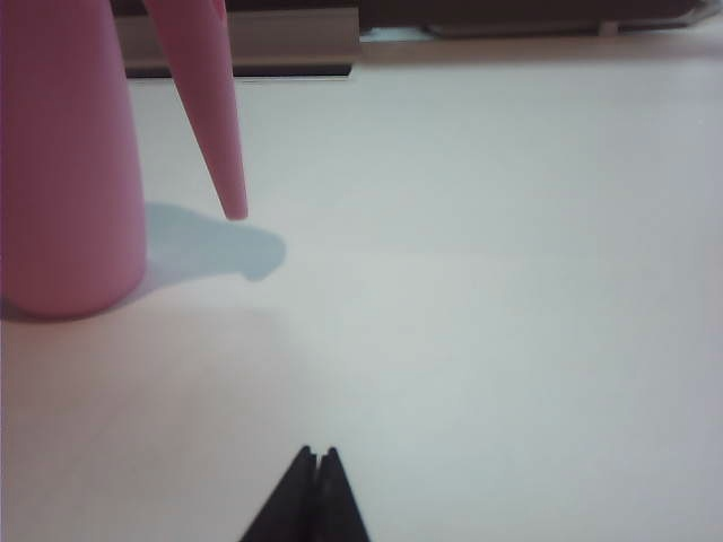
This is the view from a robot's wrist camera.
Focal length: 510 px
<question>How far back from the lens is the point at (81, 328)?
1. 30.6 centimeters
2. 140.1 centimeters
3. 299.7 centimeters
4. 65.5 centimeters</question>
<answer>1</answer>
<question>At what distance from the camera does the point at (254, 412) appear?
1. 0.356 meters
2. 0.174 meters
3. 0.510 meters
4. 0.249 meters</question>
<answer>4</answer>
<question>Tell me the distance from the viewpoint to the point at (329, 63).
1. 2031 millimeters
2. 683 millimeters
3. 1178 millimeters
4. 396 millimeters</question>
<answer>2</answer>
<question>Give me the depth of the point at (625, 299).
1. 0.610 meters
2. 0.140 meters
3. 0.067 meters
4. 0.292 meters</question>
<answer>4</answer>
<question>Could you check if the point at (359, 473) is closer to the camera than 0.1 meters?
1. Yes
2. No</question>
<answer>2</answer>
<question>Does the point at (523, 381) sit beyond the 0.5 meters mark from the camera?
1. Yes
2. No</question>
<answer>2</answer>
